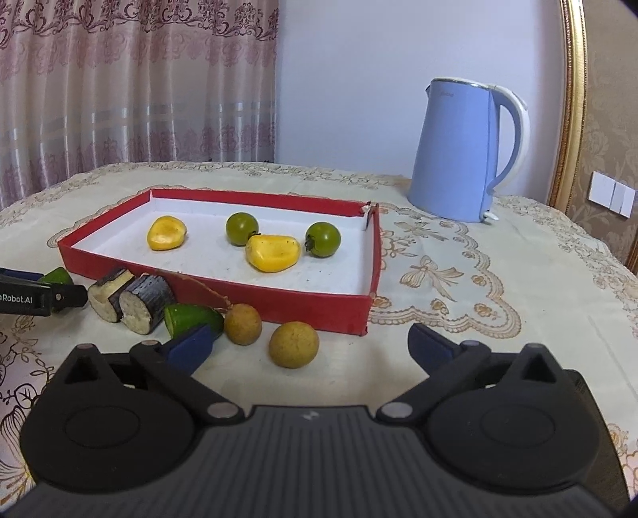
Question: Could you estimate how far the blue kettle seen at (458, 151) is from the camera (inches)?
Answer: 15.8 in.

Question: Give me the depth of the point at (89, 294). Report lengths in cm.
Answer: 18.5 cm.

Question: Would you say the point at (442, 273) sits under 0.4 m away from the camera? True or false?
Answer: True.

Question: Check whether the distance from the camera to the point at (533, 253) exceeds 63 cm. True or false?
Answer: False.

